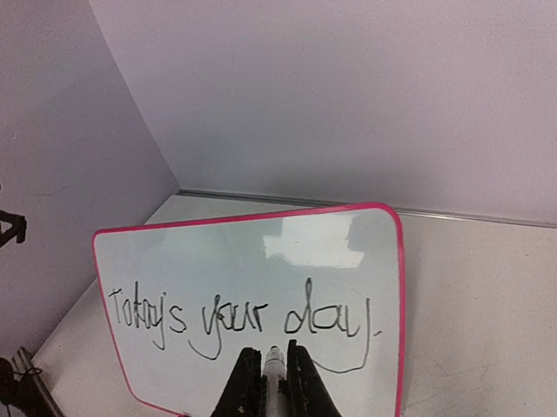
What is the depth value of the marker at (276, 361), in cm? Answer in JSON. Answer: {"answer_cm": 8.2}
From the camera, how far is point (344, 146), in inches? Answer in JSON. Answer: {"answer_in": 23.6}
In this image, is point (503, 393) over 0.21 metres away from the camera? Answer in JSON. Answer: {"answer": true}
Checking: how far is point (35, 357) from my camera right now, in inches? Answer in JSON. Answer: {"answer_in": 22.1}
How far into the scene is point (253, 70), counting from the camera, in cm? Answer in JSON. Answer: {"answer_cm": 57.4}
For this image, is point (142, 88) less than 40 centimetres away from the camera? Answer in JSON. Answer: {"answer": false}
